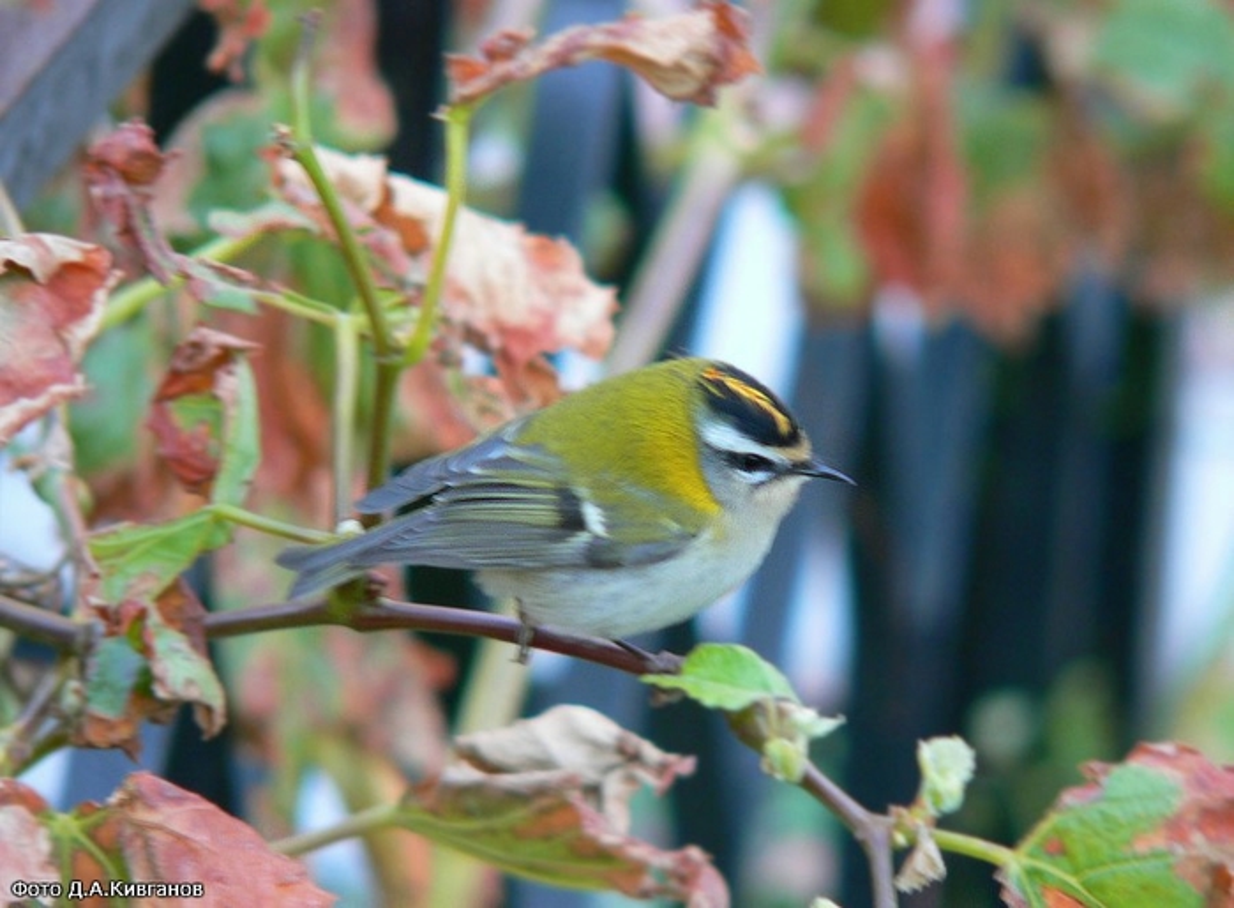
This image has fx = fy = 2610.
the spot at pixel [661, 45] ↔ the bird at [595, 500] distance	12 centimetres.
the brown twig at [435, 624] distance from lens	34 centimetres.
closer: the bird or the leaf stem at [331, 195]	The leaf stem.
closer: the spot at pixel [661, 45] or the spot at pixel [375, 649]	The spot at pixel [661, 45].
